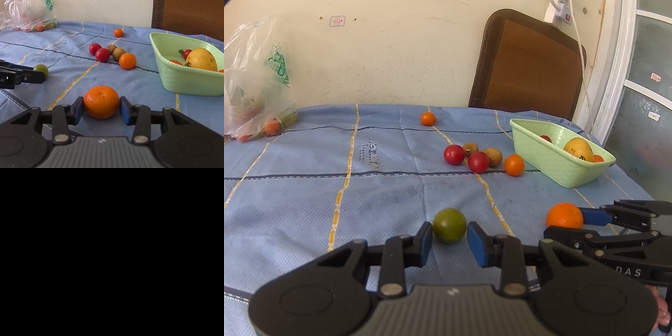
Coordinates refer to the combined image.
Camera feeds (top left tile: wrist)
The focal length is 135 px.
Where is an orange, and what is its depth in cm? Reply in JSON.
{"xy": [101, 102], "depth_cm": 12.4}
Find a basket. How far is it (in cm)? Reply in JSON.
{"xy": [194, 84], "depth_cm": 15.8}
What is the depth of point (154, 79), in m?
0.22
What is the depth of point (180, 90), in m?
0.18
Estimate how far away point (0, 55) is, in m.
0.30
